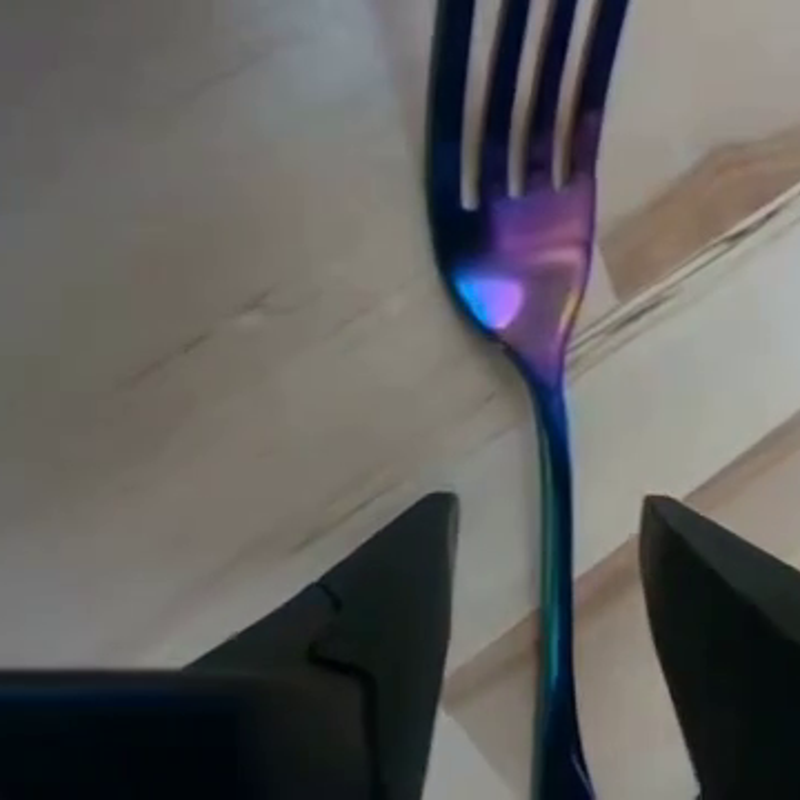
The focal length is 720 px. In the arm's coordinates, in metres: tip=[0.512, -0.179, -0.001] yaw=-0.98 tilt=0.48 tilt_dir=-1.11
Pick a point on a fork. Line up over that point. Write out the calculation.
Fork: at (521, 212)
Spot straight below the gripper: (530, 506)
Gap right in the picture ≈ -0.003 m
Gap up in the picture ≈ 0.047 m
Picture right, in the arm's axes = (cos(yaw), sin(yaw)) = (cos(-0.98), sin(-0.98)) = (0.557, -0.830)
Picture up, in the arm's axes = (-sin(yaw), cos(yaw)) = (0.830, 0.557)
Move = gap right × picture right + gap up × picture up = -0.003 × (0.557, -0.830) + 0.047 × (0.830, 0.557) = (0.037, 0.029) m
Target = tip + move = (0.512, -0.179) + (0.037, 0.029) = (0.549, -0.150) m
Length of the move = √(0.037² + 0.029²) = 0.047 m
Lined up before the move (within 0.02 m)? 0.047 ≥ 0.02, so no
